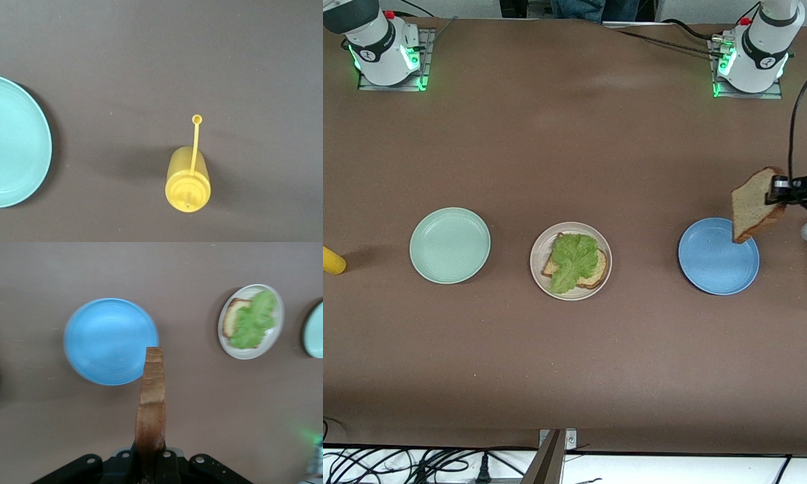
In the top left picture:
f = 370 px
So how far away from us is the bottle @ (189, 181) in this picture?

378mm

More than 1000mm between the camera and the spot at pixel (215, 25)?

Nope

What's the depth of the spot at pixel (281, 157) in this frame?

521mm

